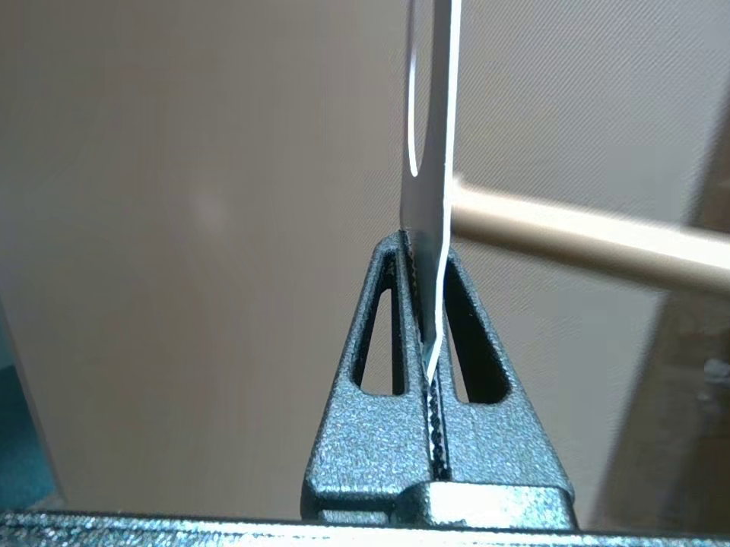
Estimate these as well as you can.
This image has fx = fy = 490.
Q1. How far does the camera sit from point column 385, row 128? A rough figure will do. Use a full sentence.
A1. From where the picture was taken, point column 385, row 128 is about 25 cm away.

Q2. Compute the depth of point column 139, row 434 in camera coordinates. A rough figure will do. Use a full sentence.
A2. The range from the camera to point column 139, row 434 is 59 cm.

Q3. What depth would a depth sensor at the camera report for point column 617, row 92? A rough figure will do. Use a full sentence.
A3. From the viewpoint of this photo, point column 617, row 92 is 18 cm away.

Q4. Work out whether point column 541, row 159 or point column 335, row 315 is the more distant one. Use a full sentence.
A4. Between point column 541, row 159 and point column 335, row 315, the one lying at greater depth is point column 335, row 315.

